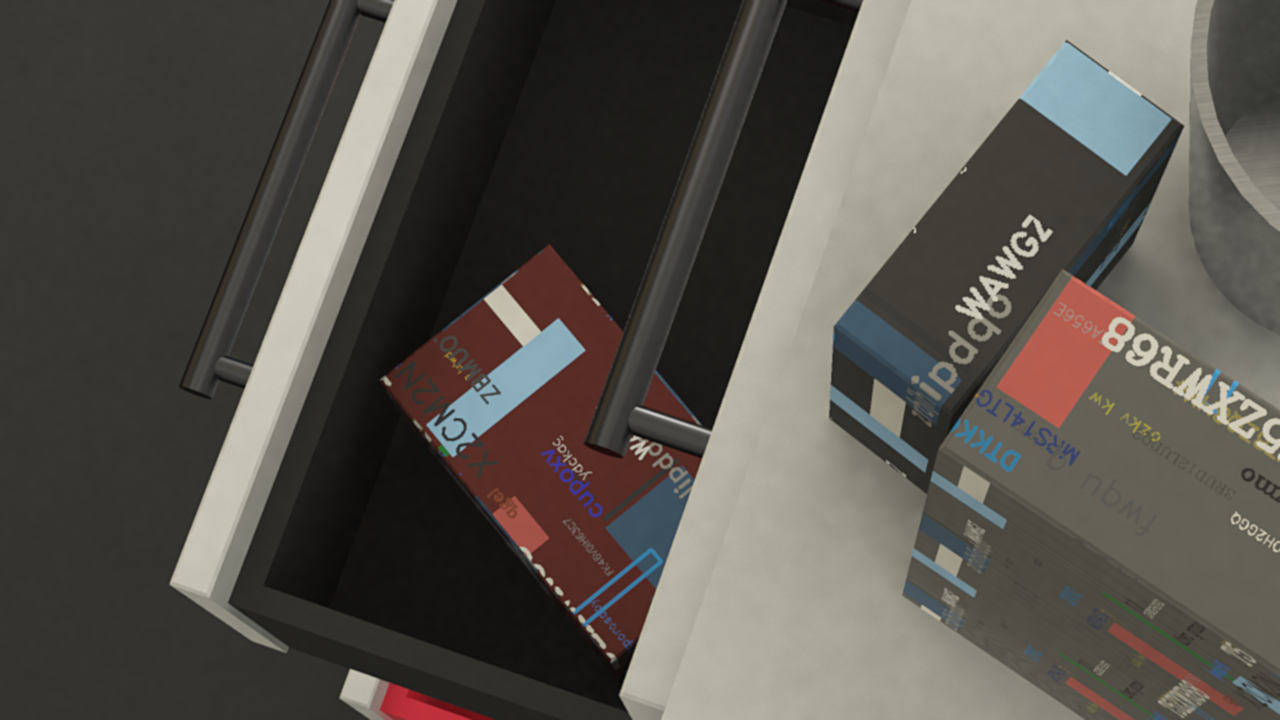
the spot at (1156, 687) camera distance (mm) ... 536
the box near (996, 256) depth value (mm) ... 557
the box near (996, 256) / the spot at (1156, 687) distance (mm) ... 88
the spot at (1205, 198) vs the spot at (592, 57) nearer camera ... spot at (1205, 198)
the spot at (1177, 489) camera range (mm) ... 465
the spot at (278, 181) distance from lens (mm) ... 892
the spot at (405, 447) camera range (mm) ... 940
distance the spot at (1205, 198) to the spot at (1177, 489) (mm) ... 139
